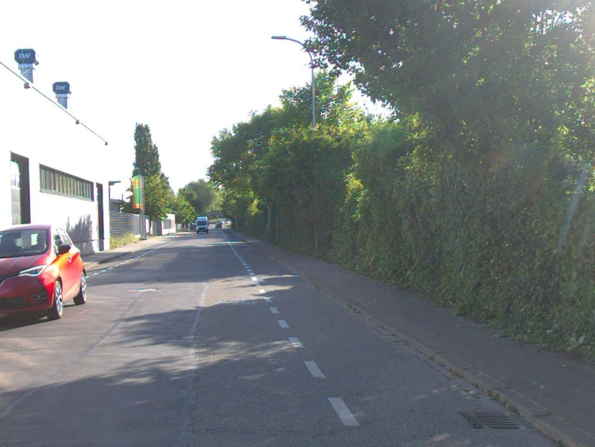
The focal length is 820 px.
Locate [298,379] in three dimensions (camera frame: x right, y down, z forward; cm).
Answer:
(1, 148, 818)

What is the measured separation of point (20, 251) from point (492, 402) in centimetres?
1079

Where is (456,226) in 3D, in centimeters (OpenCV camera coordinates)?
(269, 4, 1406)

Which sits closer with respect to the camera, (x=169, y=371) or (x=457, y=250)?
(x=169, y=371)

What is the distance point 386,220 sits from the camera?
66.0 ft

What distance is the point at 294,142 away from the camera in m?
31.9

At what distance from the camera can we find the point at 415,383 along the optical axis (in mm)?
8122

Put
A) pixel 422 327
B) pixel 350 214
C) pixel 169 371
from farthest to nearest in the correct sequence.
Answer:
pixel 350 214 → pixel 422 327 → pixel 169 371

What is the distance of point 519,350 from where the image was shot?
9.52 metres

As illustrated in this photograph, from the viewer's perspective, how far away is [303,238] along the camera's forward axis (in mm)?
39123

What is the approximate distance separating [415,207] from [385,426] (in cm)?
1060

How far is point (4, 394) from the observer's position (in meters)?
7.32

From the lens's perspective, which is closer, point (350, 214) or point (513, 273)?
point (513, 273)

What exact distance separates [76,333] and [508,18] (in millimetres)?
7464

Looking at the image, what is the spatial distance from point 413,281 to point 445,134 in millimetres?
5179

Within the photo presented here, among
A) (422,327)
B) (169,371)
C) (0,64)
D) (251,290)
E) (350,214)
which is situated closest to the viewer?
(169,371)

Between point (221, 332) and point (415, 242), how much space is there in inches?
257

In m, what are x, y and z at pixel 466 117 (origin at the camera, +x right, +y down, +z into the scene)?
(2.53, -1.51, 12.44)

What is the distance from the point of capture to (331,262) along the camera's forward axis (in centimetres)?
2815

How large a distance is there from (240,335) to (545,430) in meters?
5.60

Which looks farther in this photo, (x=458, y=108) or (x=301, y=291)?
(x=301, y=291)

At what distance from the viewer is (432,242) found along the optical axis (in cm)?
1620

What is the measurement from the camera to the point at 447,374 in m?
8.70
